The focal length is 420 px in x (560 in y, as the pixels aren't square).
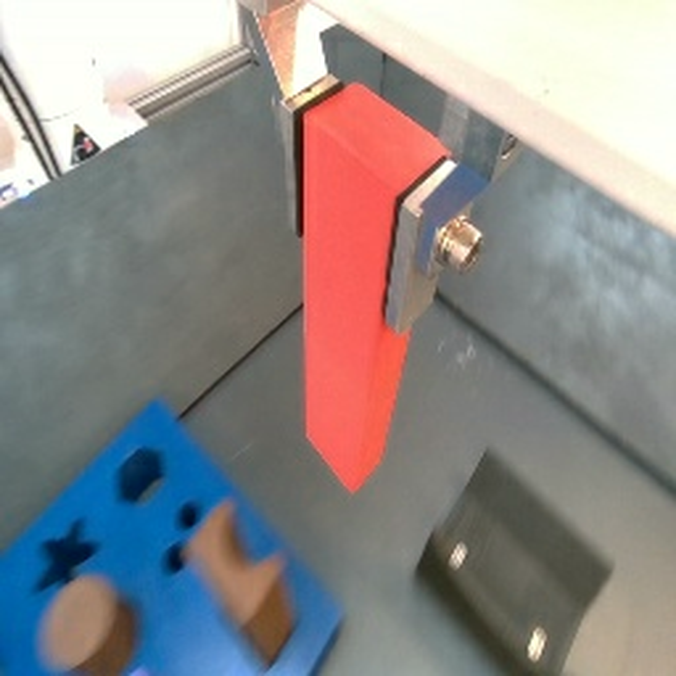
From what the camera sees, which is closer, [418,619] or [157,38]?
[418,619]

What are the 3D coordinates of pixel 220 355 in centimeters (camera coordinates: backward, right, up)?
(-46.0, -12.2, -1.2)

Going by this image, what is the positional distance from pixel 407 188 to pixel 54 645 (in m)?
0.290

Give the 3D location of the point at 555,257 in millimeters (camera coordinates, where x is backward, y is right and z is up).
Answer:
(-457, 251, 70)

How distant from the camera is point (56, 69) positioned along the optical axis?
1.428 ft

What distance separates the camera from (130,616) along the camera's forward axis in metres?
0.292

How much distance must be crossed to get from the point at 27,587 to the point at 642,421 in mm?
562

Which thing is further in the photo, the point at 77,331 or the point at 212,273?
the point at 212,273

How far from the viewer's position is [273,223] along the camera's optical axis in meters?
0.494

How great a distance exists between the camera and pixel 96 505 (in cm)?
34.4

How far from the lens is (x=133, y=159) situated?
0.412 m

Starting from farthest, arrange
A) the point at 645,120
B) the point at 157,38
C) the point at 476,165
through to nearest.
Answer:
the point at 157,38 > the point at 476,165 > the point at 645,120

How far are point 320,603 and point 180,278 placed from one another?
10.98 inches

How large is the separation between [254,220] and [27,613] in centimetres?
34.1

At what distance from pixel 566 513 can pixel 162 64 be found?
0.875 meters

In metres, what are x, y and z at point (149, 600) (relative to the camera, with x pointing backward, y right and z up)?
(-0.310, -0.137, -0.147)

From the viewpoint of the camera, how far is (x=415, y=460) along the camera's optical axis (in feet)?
1.383

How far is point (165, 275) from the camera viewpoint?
0.428 meters

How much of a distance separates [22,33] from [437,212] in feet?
1.592

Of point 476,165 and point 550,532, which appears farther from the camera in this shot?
point 550,532

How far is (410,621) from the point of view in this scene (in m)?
0.350

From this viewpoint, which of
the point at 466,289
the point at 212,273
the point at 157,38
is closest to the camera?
the point at 212,273

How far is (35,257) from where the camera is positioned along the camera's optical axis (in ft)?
1.205
